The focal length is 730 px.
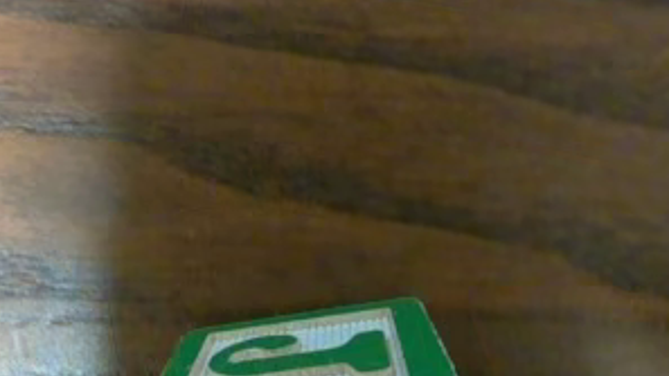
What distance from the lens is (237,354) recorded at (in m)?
0.080

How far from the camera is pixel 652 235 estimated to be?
90 millimetres

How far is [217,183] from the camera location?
8.9cm

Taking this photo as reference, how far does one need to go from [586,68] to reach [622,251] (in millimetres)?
23

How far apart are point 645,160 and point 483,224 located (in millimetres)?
21

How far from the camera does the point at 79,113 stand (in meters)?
0.088

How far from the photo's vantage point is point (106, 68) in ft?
0.286

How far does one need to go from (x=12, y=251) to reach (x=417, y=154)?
0.169 ft

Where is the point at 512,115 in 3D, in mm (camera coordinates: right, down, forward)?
(21, -8, 88)

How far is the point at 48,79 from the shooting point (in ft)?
0.286

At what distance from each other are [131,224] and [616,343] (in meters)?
0.063

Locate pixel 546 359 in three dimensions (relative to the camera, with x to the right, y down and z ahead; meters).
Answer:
(0.027, 0.022, 0.092)

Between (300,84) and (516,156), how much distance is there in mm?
27

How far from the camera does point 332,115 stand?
8.8cm

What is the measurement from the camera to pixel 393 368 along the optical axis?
0.233 ft

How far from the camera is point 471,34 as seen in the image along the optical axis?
8.7 centimetres

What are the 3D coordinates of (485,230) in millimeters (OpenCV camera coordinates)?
(18, 5, 90)
